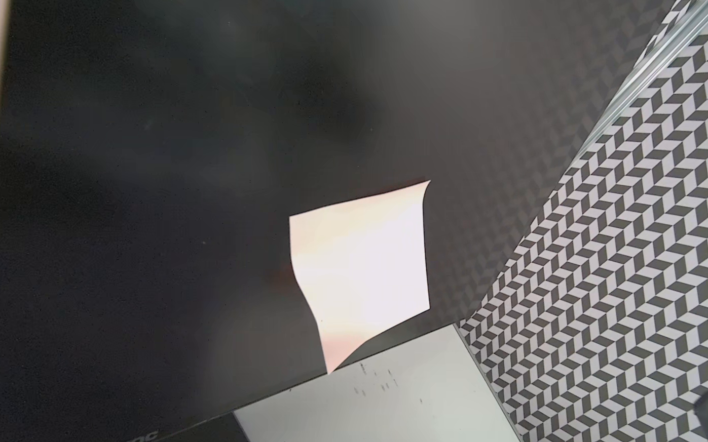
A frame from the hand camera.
Input: Pixel <590, 298> or pixel <205, 252>: which one is farther away from the camera?
Output: pixel <590, 298>
Input: Pixel <683, 296> or pixel <210, 194>: which one is farther away from the camera?
Output: pixel <683, 296>
Input: Pixel <584, 13> or pixel <678, 80>: which one is farther away from the camera?
Output: pixel <678, 80>
Input: Distance from pixel <683, 296> to pixel <594, 389>? Don't use digits.
Output: nine inches
